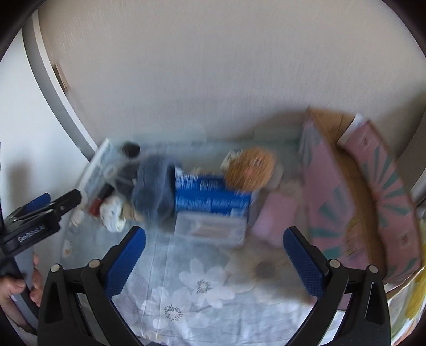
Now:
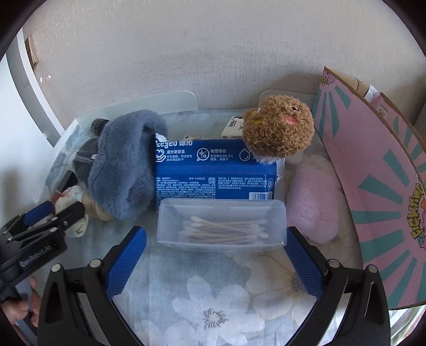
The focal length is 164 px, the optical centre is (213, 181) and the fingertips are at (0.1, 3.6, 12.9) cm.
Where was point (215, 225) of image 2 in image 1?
[208, 228]
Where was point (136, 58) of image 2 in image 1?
[156, 99]
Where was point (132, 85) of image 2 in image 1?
[153, 117]
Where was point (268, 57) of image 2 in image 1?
[260, 99]
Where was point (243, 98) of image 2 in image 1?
[241, 131]
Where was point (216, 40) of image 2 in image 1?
[218, 87]
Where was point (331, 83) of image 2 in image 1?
[311, 121]
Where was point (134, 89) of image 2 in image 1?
[155, 120]
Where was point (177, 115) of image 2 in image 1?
[190, 146]
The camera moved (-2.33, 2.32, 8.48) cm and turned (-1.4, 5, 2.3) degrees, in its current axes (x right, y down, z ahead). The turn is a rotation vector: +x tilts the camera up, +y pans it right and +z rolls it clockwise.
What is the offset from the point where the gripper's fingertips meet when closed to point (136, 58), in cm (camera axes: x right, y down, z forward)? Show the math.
Same point in image 1: (156, 99)
Lens distortion: too large to triangulate
Estimated depth ≈ 17.5 cm
Right of the camera ≈ -11.5 cm
Down from the camera ≈ -18.6 cm
From the fingertips = (right, down, depth) − fingertips = (-11.5, -18.6, 17.5) − (0.1, 3.6, 12.9) = (-11.6, -22.2, 4.6) cm
Between the fingers? no
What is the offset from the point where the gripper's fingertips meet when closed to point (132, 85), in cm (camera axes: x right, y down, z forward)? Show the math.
Same point in image 1: (153, 117)
Lens distortion: too large to triangulate
Estimated depth ≈ 21.4 cm
Right of the camera ≈ -13.4 cm
Down from the camera ≈ -16.0 cm
From the fingertips = (right, down, depth) − fingertips = (-13.4, -16.0, 21.4) − (0.1, 3.6, 12.9) = (-13.5, -19.6, 8.5) cm
Between the fingers? no
